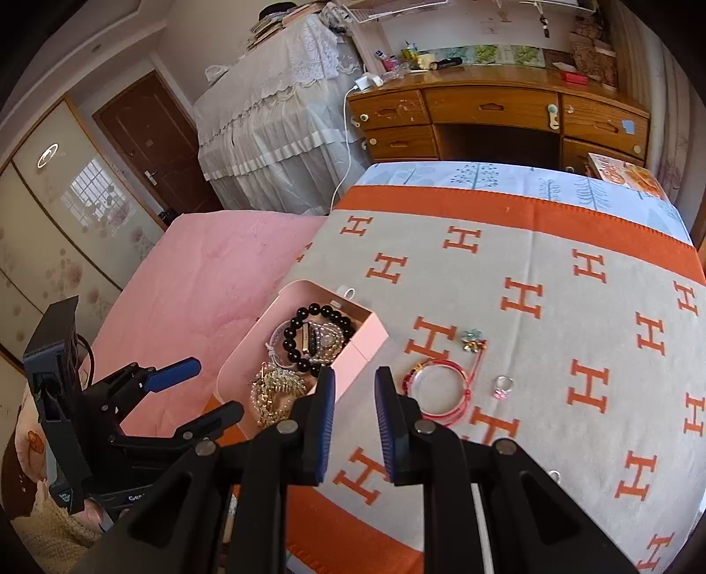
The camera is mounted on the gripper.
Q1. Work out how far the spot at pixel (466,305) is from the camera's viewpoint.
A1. 27.3 cm

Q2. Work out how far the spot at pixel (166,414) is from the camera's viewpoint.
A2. 53.9 cm

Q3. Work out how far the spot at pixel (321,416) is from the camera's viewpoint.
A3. 8.3 cm

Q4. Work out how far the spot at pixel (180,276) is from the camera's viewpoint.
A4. 94.7 cm

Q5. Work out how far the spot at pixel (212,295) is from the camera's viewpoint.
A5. 74.0 cm

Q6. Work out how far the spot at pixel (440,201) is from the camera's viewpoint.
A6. 38.4 cm

